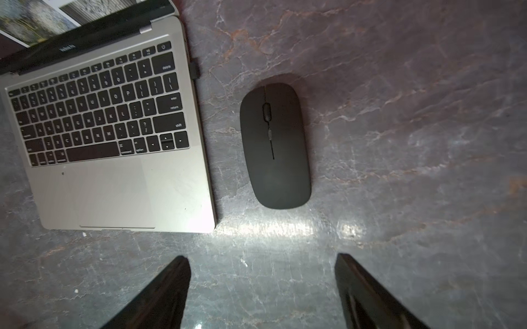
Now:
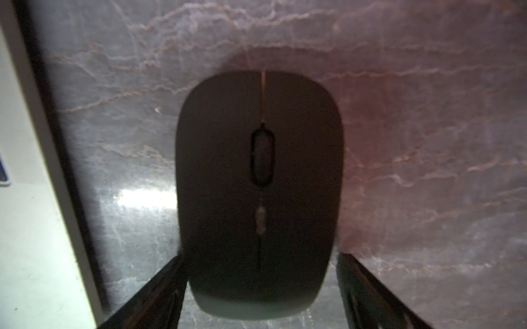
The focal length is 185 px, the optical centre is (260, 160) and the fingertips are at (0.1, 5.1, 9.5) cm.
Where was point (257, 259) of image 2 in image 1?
[272, 152]
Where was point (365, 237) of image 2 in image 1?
[340, 155]
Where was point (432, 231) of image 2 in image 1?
[382, 145]
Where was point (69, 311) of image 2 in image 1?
[204, 209]
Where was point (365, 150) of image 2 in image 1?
[321, 107]
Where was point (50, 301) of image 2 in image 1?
[197, 203]
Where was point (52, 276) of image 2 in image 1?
[199, 189]
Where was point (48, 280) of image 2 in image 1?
[197, 191]
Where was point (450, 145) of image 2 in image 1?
[366, 93]
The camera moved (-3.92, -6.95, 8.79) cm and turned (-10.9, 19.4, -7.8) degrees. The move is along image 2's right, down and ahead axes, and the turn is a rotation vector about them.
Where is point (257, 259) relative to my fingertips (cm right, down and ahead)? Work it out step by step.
In image 1: (272, 152)
Lens distortion: small
Without the rotation = (272, 152) rotated by (10.9, -19.4, 7.8) degrees = (211, 112)
Shift in y = 112 - 259 = -147 px
Pixels from centre = 112 - 160 = -48 px
Depth = (focal length · move down - pixels from centre · move ahead) / shift = (185 · (-6.95) - (-48) · 8.79) / (-147) = (-1285.75 - (-421.92)) / (-147) = -863.83 / (-147) = 5.9 cm
Right of the camera ≈ -0.1 cm
Down from the camera ≈ 3.0 cm
From the fingertips = (right, down, depth) - fingertips = (-0.1, 3.0, 5.9) - (0.1, 5.1, 9.5) = (-0.2, -2.1, -3.6) cm
Is that point where the fingertips would close? no
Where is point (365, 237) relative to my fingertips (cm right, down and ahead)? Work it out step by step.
In image 1: (340, 155)
Lens distortion: small
Without the rotation = (340, 155) rotated by (10.9, -19.4, 7.8) degrees = (276, 127)
Shift in y = 127 - 237 = -110 px
Pixels from centre = 127 - 160 = -33 px
Depth = (focal length · move down - pixels from centre · move ahead) / shift = (185 · (-6.95) - (-33) · 8.79) / (-110) = (-1285.75 - (-290.07)) / (-110) = -995.68 / (-110) = 9.1 cm
Right of the camera ≈ 5.2 cm
Down from the camera ≈ 3.5 cm
From the fingertips = (right, down, depth) - fingertips = (5.2, 3.5, 9.1) - (0.1, 5.1, 9.5) = (5.1, -1.6, -0.4) cm
Is that point where the fingertips would close? no
